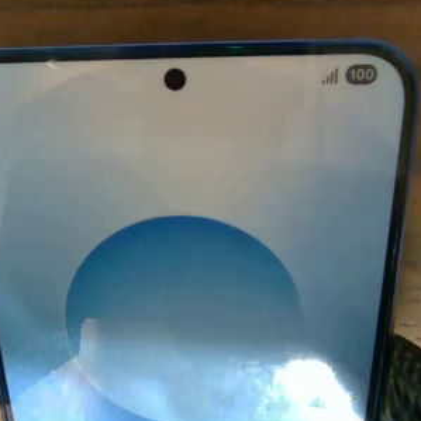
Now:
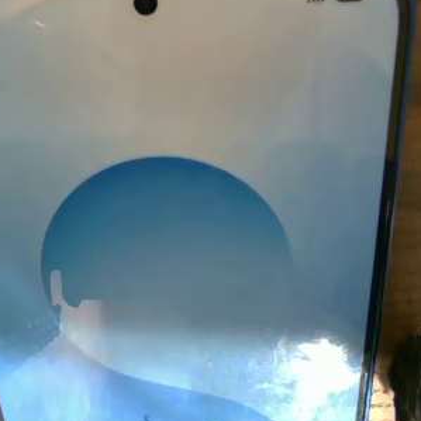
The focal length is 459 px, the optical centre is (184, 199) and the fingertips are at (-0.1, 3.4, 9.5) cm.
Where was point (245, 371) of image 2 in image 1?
[254, 415]
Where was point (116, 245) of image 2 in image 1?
[131, 294]
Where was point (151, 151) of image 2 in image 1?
[173, 211]
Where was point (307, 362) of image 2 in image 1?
[315, 408]
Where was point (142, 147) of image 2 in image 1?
[165, 207]
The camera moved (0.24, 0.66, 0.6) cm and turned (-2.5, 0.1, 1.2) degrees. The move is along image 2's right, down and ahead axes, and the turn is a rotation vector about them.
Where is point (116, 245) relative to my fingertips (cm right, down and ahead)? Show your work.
Same point in image 1: (131, 294)
Lens distortion: small
Corrected for the turn = (131, 294) rotated by (2.5, -0.1, -1.2) degrees = (132, 274)
Disparity in y = 274 - 245 = 29 px
Pixels from centre = 274 - 199 = 75 px
Depth = (focal length × move down - pixels from centre × move ahead) / disparity = (459 × 0.66 - 75 × 0.6) / 29 = (302.94 - 45) / 29 = 257.94 / 29 = 8.9 cm
Right of the camera = (x - centre x) × depth / focal length = (116 - 184) × 8.9 / 459 = -1.3 cm
Down from the camera = (y - centre y) × depth / focal length = (245 - 199) × 8.9 / 459 = 0.9 cm
Offset = (right, down, depth) - fingertips = (-1.3, 0.9, 8.9) - (-0.1, 3.4, 9.5) = (-1.2, -2.5, -0.6) cm
Between the fingers? no
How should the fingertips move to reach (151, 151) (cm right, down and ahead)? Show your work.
Same point in image 1: (173, 211)
Lens distortion: small
Corrected for the turn = (173, 211) rotated by (2.5, -0.1, -1.2) degrees = (172, 191)
Disparity in y = 191 - 151 = 40 px
Pixels from centre = 191 - 199 = -8 px
Depth = (focal length × move down - pixels from centre × move ahead) / disparity = (459 × 0.66 - (-8) × 0.6) / 40 = (302.94 - (-4.8)) / 40 = 307.74 / 40 = 7.7 cm
Right of the camera = (x - centre x) × depth / focal length = (151 - 184) × 7.7 / 459 = -0.6 cm
Down from the camera = (y - centre y) × depth / focal length = (151 - 199) × 7.7 / 459 = -0.8 cm
Offset = (right, down, depth) - fingertips = (-0.6, -0.8, 7.7) - (-0.1, 3.4, 9.5) = (-0.5, -4.2, -1.8) cm
Between the fingers? no
